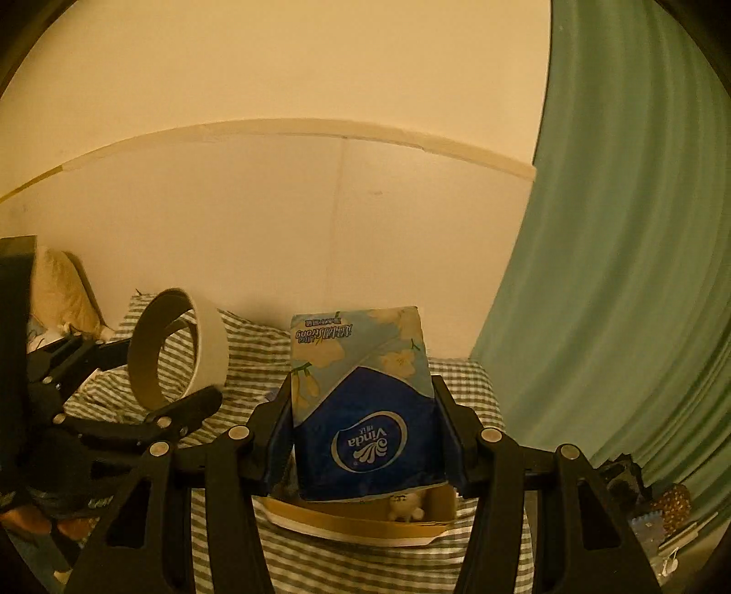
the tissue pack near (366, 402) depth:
3.6 in
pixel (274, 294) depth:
21.5 in
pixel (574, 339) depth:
23.9 in
